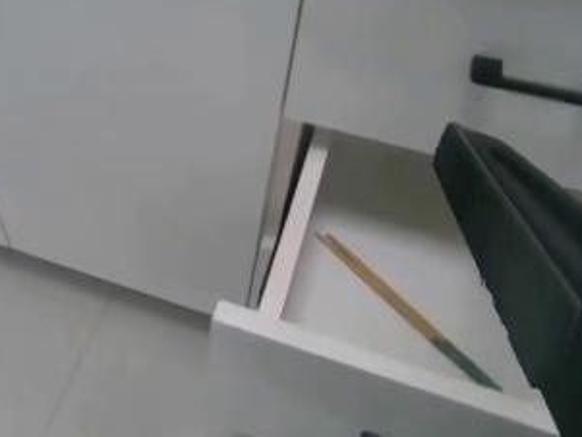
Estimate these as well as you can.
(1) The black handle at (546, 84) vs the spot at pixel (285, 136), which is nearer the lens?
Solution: The black handle at (546, 84)
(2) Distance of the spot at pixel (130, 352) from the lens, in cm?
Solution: Approx. 98.9 cm
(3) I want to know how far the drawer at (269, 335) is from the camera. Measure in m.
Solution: Approx. 0.495 m
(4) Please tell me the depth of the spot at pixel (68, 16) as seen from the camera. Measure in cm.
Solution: Approx. 54.4 cm
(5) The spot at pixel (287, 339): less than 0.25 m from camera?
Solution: No
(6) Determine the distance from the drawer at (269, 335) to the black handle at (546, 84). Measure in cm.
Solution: Approx. 28.7 cm
